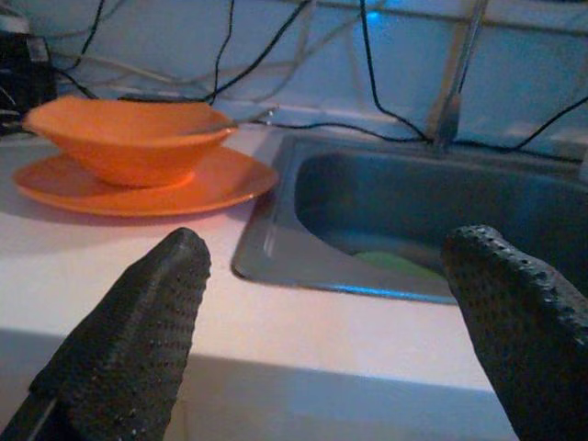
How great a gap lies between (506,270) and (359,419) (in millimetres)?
158

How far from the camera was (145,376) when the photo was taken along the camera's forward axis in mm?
65

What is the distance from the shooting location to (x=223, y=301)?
230 millimetres

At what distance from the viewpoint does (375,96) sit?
2.003 ft

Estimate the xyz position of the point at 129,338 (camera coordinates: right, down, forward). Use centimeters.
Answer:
(-2.8, 2.0, 6.2)

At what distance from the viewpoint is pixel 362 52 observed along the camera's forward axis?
593mm

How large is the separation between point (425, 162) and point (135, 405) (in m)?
0.586

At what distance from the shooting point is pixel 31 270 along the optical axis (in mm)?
238

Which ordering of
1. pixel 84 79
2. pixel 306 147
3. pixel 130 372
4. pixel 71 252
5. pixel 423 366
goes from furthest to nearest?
pixel 84 79 > pixel 306 147 > pixel 71 252 > pixel 423 366 > pixel 130 372

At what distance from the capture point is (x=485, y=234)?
0.088m

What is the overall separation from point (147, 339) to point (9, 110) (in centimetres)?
63.3

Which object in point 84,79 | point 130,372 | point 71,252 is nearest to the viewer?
point 130,372

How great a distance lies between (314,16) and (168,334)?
60.2cm

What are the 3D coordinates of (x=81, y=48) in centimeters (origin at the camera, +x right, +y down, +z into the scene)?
(-36.4, -29.3, 62.0)

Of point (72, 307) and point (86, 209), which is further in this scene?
point (86, 209)

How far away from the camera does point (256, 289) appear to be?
24.4 cm

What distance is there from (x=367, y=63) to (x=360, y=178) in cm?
19.0

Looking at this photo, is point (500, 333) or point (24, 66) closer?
point (500, 333)

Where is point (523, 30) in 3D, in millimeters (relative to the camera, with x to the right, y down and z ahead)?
(349, -294, 563)

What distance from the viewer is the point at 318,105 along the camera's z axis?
2.125ft

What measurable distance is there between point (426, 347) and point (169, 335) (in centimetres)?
18.0

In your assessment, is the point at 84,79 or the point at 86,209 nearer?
the point at 86,209

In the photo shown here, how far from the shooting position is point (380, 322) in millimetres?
230
